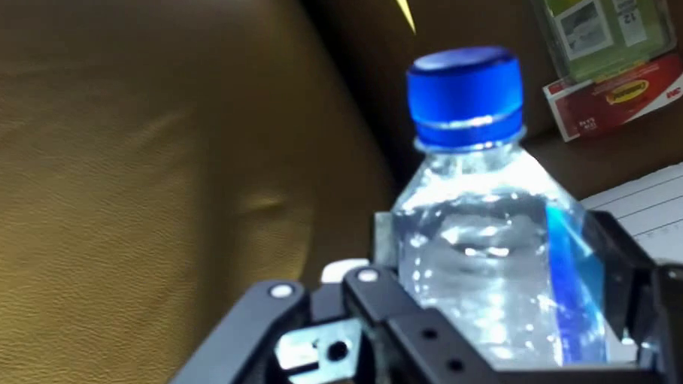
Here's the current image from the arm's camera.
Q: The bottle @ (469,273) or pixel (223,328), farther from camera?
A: The bottle @ (469,273).
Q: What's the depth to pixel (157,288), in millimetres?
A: 284 millimeters.
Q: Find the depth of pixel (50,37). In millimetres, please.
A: 276 millimeters.
